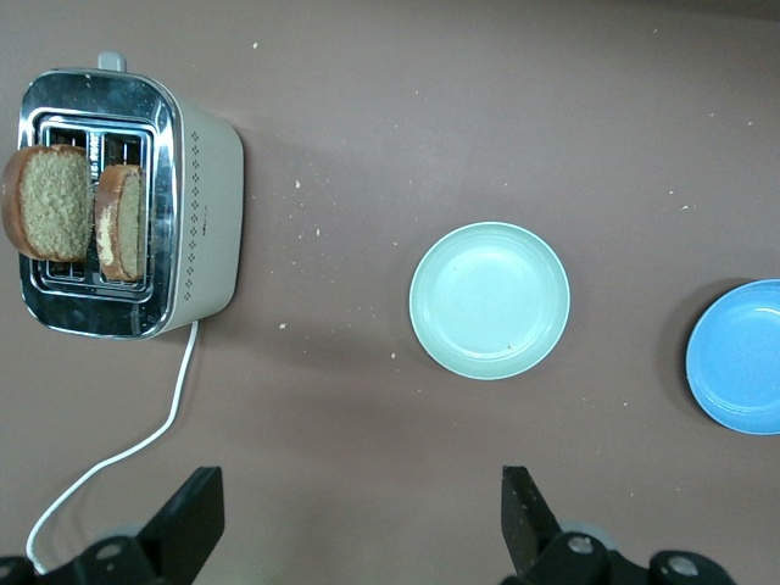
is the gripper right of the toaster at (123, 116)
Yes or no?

Yes

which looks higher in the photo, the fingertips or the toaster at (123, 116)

The toaster at (123, 116)

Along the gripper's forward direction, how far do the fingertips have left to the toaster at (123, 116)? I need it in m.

0.274

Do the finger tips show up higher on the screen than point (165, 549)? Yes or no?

Yes

